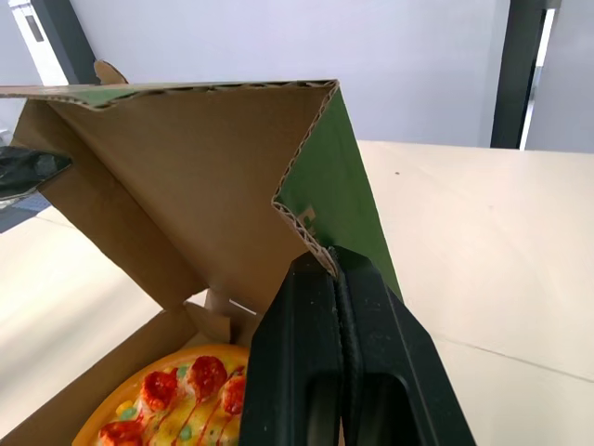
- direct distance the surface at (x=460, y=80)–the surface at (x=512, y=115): 12 cm
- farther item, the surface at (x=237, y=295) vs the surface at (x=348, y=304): The surface at (x=237, y=295)
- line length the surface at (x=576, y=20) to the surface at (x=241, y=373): 73 cm
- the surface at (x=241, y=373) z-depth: 28 cm
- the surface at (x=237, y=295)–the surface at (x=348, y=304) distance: 24 cm
